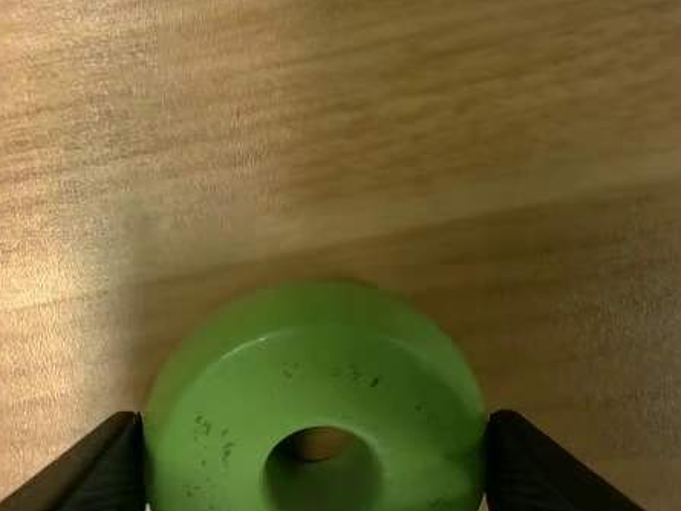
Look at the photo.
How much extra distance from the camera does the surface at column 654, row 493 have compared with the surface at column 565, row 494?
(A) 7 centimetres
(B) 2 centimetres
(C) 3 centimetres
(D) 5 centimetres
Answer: (D)
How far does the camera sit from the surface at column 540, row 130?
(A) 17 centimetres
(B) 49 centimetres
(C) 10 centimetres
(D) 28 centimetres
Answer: (C)
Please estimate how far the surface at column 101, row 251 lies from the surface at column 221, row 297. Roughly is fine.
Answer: 2 centimetres.
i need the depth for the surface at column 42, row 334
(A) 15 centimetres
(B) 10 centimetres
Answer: (B)
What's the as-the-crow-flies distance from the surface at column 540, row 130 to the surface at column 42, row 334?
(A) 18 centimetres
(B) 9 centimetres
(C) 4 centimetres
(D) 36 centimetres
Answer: (B)
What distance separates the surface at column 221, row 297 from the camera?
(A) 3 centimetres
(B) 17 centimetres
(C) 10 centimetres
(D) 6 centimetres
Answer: (C)
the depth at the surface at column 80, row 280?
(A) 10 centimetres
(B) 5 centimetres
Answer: (A)
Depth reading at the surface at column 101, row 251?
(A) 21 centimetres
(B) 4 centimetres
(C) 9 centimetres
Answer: (C)
